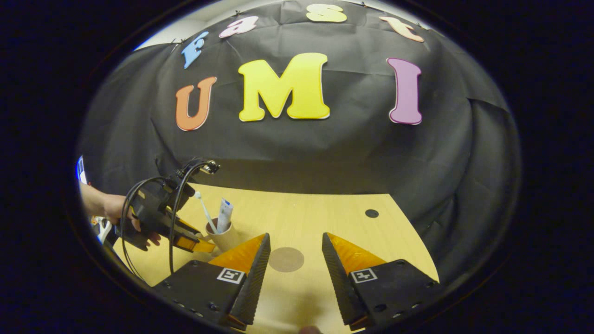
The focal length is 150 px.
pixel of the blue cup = Not in the image.
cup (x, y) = <224, 238>
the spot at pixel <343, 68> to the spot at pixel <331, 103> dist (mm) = 166
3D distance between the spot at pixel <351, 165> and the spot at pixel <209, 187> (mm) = 685
